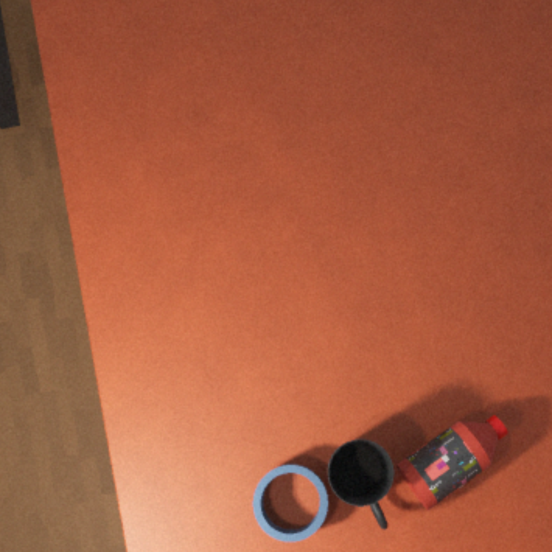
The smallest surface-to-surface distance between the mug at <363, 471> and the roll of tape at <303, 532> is 0.009 metres.
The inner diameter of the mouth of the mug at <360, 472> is 0.077 metres.
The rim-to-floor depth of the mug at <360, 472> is 0.100 metres.
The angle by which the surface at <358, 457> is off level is 0°.
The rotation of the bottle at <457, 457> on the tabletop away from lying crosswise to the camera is 34°.
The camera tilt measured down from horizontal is 76°.
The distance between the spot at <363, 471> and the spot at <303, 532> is 0.116 metres.
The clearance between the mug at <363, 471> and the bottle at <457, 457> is 0.013 metres.
